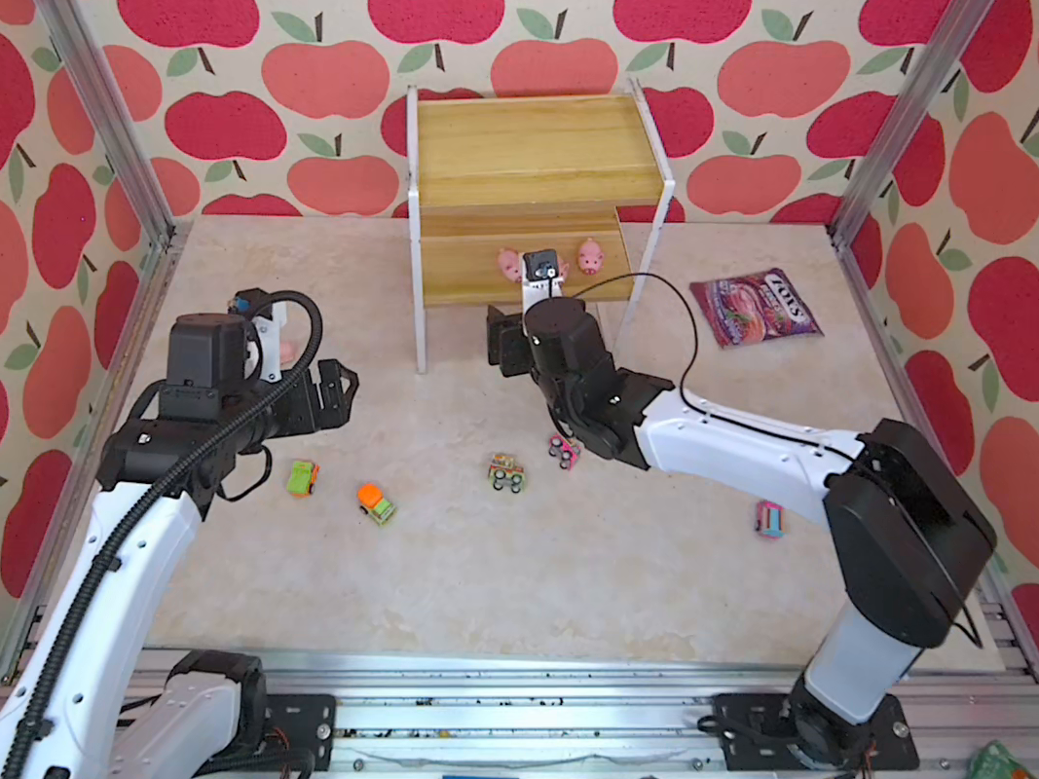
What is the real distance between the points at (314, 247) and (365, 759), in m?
0.747
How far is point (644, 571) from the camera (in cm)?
86.5
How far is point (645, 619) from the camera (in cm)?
83.0
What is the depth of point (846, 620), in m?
0.566
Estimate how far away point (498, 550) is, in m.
0.888
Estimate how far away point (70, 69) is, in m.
0.999
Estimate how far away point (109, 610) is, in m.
0.447
